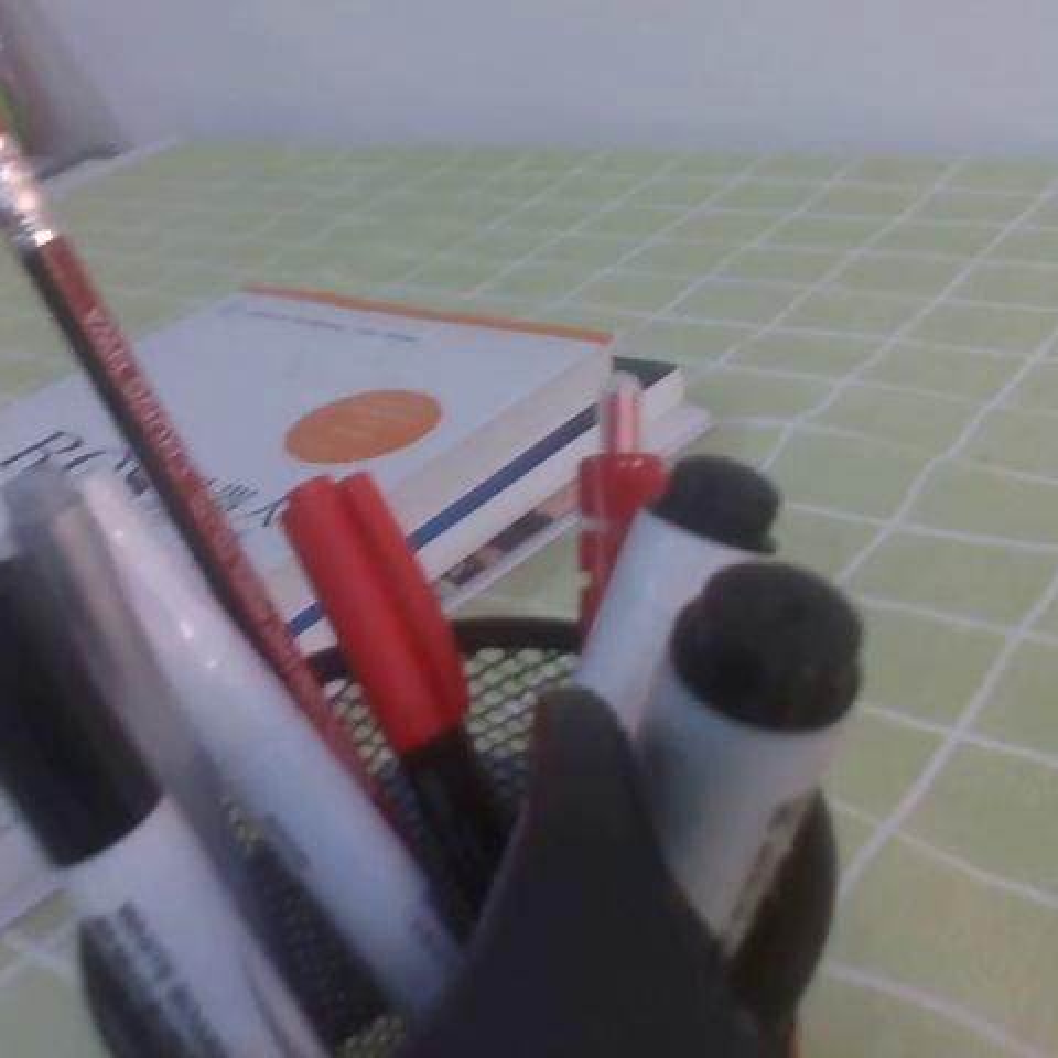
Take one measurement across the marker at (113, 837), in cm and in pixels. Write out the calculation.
Actual size ≈ 1.4 cm
Edge pixels: (62, 870), (172, 800)
Size in pixels = √((172 − 62)² + (870 − 800)²) = 130 px
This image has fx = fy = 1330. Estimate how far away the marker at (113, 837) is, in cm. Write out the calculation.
Distance from the camera = focal length × actual size ÷ size in pixels = 1330 × 1.4 ÷ 130 = 14.3 cm
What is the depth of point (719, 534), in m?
0.149
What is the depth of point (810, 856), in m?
0.147
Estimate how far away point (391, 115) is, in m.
0.880
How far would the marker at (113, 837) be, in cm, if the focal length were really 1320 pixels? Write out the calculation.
Distance from the camera = focal length × actual size ÷ size in pixels = 1320 × 1.4 ÷ 130 = 14.2 cm
